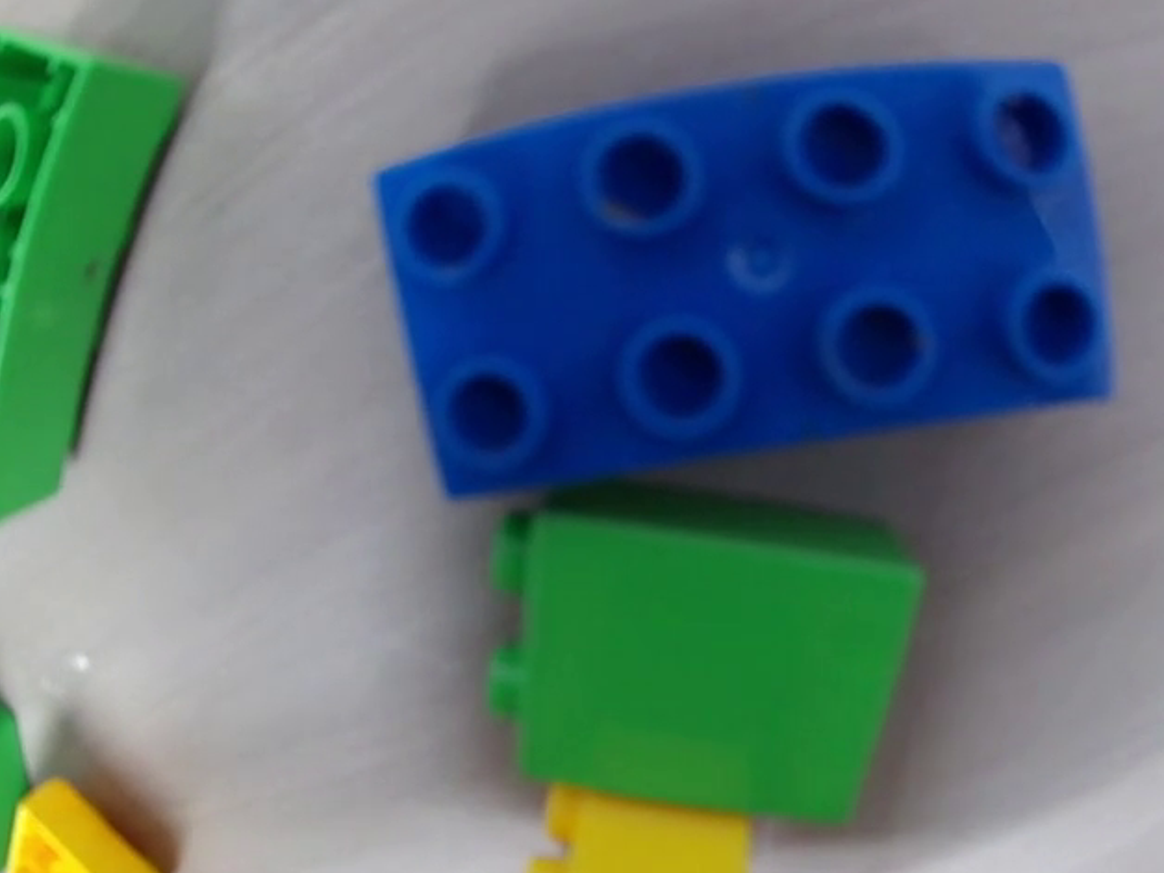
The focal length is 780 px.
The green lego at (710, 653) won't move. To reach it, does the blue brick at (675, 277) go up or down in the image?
down
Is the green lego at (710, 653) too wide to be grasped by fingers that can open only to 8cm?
no
